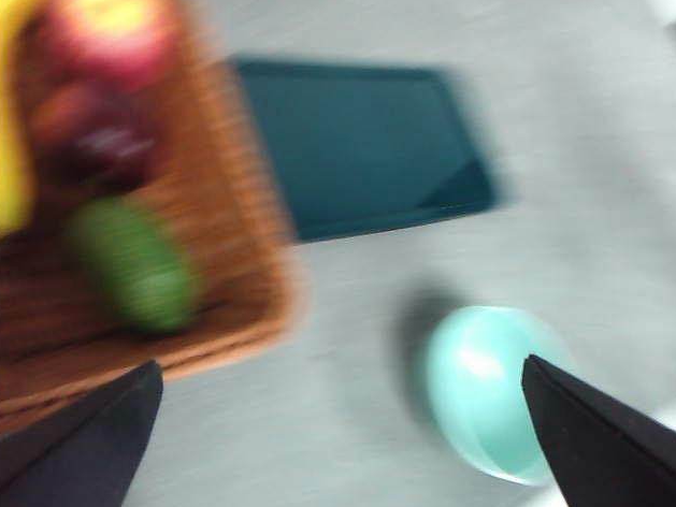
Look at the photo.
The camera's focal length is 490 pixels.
Which is further off, the surface at (418, 262) or the surface at (258, 245)?

the surface at (418, 262)

distance from camera to the surface at (560, 217)?

52.0 centimeters

How much extra distance from the camera does the surface at (617, 203) have compared with the surface at (570, 358)?

11.7 centimeters

Please report the distance between the lens and the surface at (621, 281).

53.2 centimeters

Is the surface at (643, 174) more than 40 centimeters from where the picture was taken? Write 1 for yes and 0 for no.

1

